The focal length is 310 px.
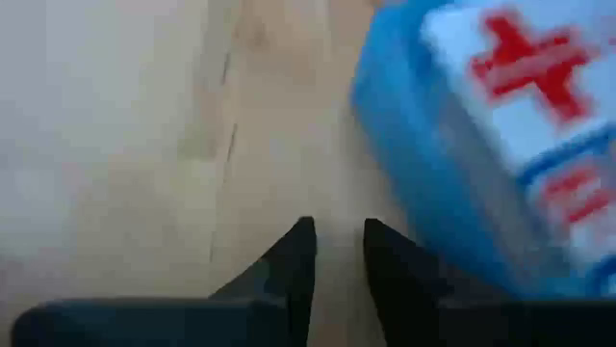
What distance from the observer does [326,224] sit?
10.5 centimetres

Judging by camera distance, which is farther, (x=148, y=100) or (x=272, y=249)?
(x=148, y=100)

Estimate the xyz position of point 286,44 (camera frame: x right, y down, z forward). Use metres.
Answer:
(-0.010, -0.051, 0.122)

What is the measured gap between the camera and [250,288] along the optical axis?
0.060 m

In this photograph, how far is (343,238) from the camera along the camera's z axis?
0.341ft

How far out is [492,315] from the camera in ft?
0.142

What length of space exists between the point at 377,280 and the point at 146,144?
89mm

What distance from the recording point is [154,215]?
4.01 inches

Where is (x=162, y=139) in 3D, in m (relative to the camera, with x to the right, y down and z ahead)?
(-0.052, -0.013, 0.109)

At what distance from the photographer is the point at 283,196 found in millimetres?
105

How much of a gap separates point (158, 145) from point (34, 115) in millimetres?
43

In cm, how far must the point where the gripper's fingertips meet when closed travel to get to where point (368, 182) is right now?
2.0

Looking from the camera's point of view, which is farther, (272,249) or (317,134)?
(317,134)

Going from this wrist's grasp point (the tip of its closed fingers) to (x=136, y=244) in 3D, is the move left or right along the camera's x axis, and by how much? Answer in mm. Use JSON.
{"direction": "left", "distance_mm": 66}

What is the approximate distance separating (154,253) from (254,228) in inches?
1.28

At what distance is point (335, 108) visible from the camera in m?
0.117

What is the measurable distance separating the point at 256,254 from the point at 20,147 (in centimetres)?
8.6

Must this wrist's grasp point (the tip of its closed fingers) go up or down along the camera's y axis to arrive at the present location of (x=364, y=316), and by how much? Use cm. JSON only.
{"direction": "down", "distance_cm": 2.7}

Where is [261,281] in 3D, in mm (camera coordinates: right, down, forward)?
(-10, 21, 63)

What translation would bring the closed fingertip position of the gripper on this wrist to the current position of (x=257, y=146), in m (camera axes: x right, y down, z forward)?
(-0.029, -0.030, 0.000)

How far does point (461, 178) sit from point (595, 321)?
0.167ft

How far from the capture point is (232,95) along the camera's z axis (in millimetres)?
113

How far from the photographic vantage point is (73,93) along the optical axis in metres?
0.110

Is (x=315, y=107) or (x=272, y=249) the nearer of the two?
(x=272, y=249)

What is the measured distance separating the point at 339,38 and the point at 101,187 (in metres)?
0.103
